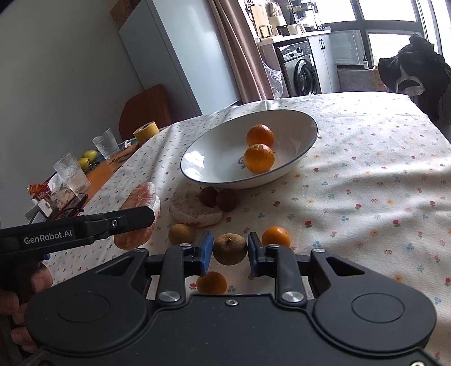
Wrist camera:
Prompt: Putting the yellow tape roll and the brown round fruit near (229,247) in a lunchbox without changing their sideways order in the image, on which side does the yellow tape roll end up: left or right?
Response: left

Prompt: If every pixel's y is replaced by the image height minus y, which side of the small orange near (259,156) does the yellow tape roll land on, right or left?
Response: left

